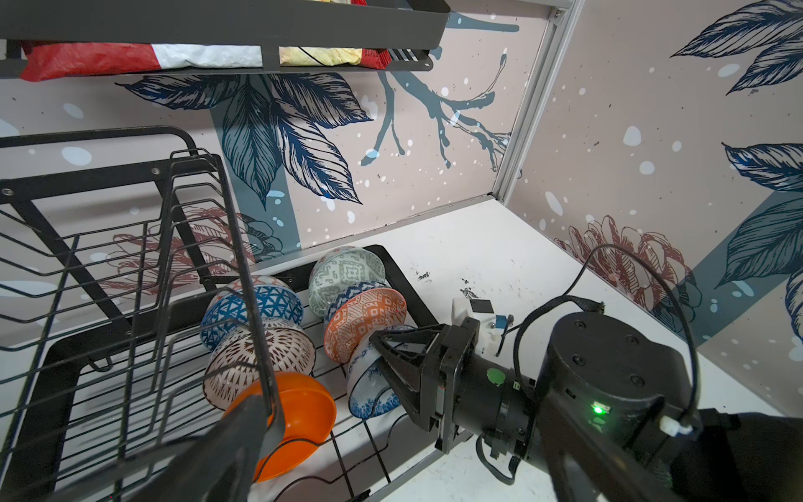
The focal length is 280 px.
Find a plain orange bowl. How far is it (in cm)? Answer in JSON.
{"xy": [299, 417], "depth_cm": 29.8}
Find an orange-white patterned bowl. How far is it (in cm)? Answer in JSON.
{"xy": [365, 321], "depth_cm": 34.4}
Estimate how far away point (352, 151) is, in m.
0.535
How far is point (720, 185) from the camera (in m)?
0.452
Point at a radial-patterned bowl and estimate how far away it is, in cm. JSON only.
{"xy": [290, 352], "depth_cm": 32.2}
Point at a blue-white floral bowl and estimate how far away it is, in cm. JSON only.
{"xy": [369, 393], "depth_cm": 30.2}
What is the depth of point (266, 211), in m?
0.506
